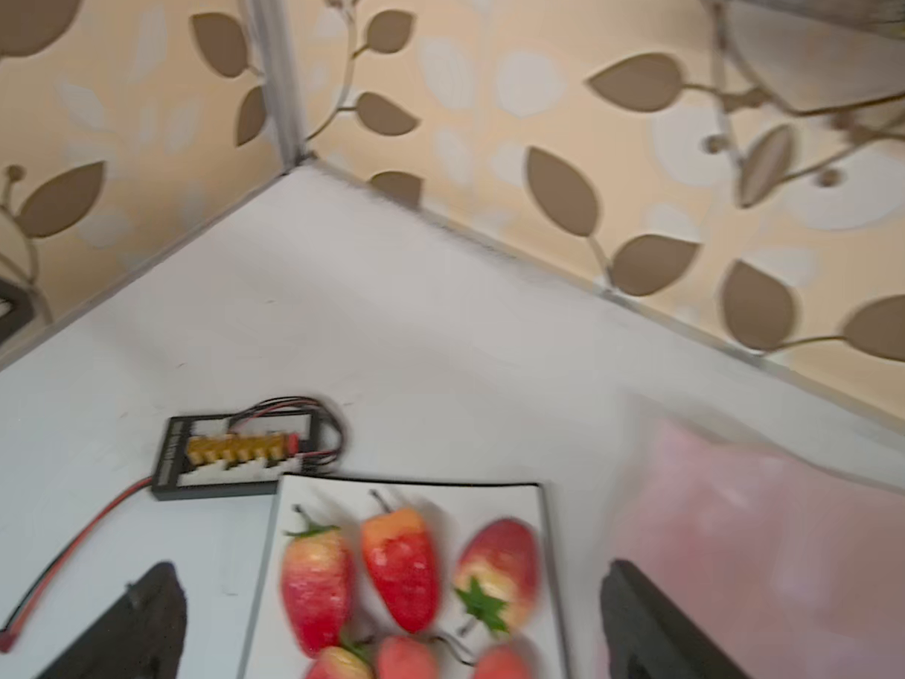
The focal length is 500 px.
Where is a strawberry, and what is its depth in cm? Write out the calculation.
Pixel: (315, 572)
Opposite edges: (279, 580), (352, 583)
Span in the image = sqrt((352 - 279)**2 + (583 - 580)**2) = 73 px
Physical span ~ 5.1 cm
Depth = focal length * physical span / span in the image = 500 * 5.1 / 73 = 34.9 cm
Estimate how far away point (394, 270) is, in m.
0.608
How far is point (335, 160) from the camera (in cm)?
77.1
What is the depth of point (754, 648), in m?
0.349
